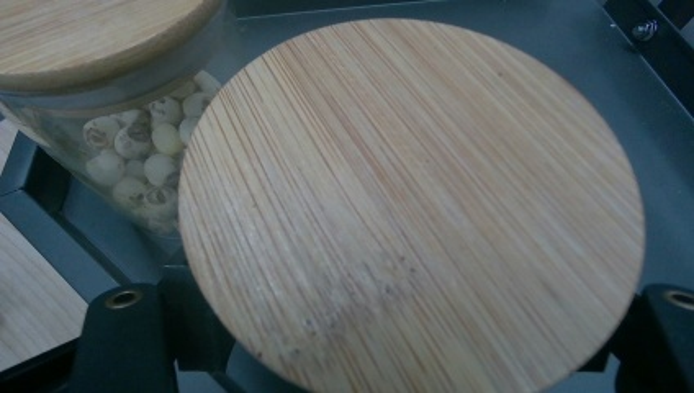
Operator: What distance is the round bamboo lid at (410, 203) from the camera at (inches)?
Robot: 2.5
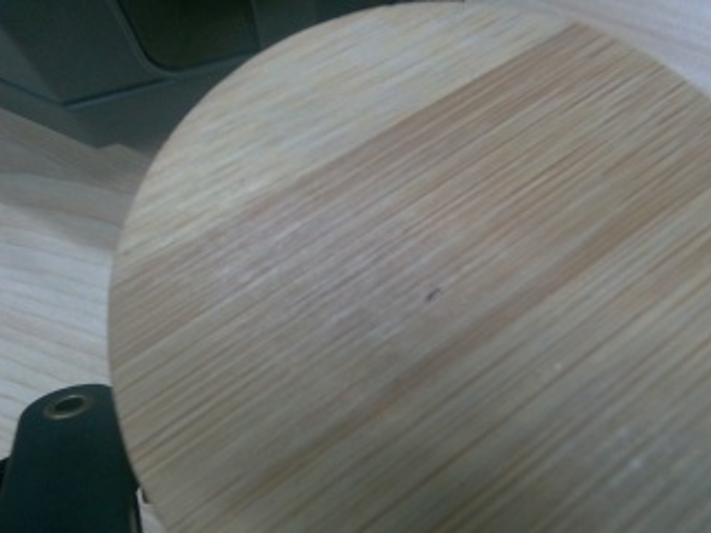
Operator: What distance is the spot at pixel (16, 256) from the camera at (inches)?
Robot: 7.3
